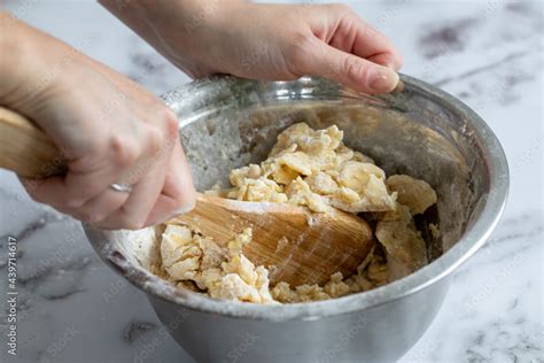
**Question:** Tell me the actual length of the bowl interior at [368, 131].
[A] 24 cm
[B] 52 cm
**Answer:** [A] 24 cm

